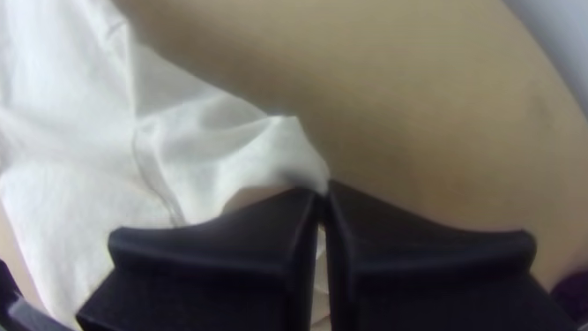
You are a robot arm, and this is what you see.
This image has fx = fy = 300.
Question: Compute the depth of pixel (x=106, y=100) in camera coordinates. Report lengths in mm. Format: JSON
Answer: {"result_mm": 144}

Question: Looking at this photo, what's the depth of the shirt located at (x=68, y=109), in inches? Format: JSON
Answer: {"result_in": 5.9}

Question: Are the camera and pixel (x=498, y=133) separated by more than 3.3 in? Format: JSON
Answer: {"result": true}

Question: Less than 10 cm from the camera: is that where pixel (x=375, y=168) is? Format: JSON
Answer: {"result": false}

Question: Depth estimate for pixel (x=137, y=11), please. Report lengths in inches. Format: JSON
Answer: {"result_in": 5.8}

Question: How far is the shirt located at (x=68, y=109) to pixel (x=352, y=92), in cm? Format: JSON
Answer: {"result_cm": 17.4}

